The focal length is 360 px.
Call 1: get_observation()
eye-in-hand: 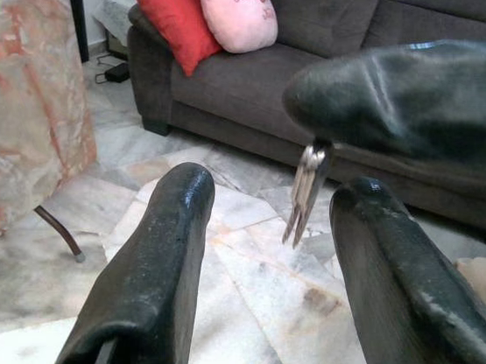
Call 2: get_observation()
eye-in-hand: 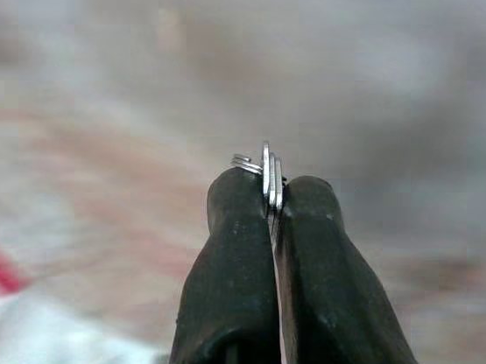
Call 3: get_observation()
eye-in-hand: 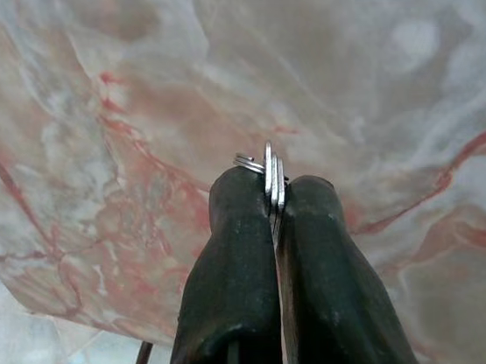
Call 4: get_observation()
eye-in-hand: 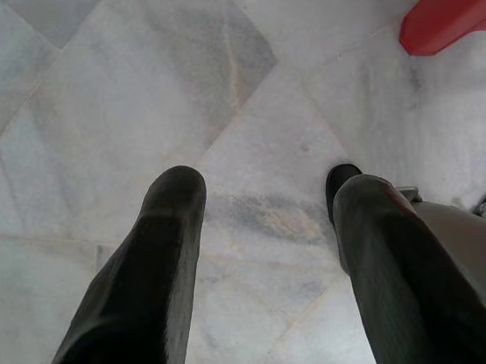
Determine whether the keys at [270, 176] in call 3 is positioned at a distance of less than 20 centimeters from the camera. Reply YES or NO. YES
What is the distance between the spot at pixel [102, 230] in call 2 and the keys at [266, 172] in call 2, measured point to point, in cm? Roughly 24.1 centimeters
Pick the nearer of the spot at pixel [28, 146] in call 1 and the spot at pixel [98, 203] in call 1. The spot at pixel [28, 146] in call 1
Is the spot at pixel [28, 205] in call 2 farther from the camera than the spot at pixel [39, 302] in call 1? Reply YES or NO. NO
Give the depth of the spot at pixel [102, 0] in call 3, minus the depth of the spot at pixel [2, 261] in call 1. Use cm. -78.3 centimeters
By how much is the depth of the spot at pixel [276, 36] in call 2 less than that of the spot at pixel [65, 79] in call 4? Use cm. 55.4 centimeters
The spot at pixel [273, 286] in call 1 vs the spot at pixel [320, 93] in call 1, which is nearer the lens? The spot at pixel [320, 93] in call 1
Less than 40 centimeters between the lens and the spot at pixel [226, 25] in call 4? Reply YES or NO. NO
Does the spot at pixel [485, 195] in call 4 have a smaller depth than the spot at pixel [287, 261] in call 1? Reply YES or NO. YES
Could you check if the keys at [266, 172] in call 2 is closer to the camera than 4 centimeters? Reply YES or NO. NO
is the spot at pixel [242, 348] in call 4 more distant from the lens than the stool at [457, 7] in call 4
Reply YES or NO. YES
